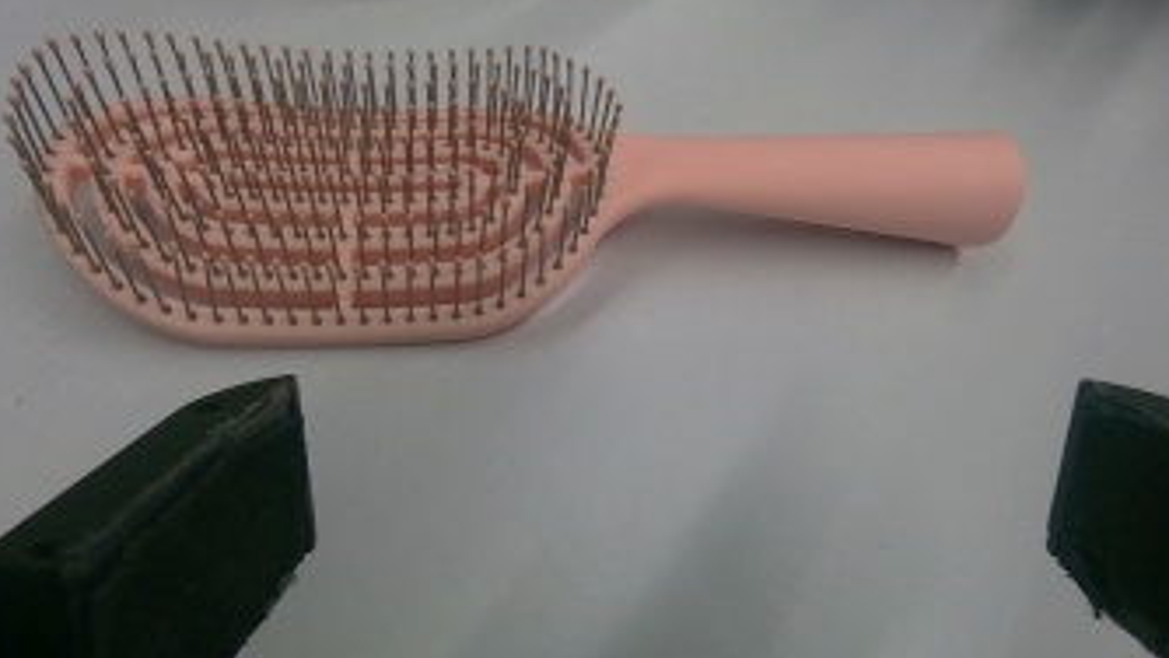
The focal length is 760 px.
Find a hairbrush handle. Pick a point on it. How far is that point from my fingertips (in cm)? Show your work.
Where the fingertips would meet: at (677, 404), depth ≈ 11.4 cm
Hairbrush handle: at (929, 187), depth ≈ 19.0 cm
Forward = object depth - fingertip depth = 19.0 - 11.4 = 7.6 cm
Right of the fingertips ≈ 7.0 cm
Down from the fingertips ≈ -4.9 cm
Total distance = sqrt(forward^2 + right^2 + down^2) = sqrt(7.6^2 + 7.0^2 + (-4.9)^2) = 11.4 cm
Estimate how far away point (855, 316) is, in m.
0.20
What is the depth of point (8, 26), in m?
0.21
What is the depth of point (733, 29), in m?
0.27
